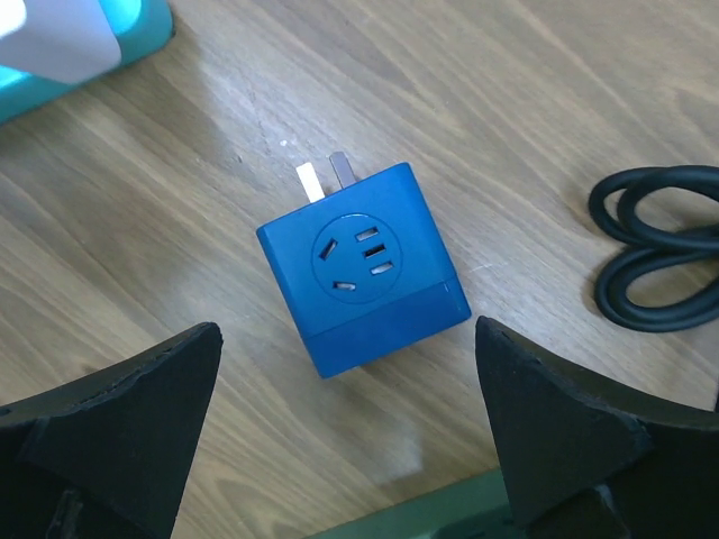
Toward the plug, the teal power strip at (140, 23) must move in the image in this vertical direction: down.
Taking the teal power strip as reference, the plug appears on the right side in the photo.
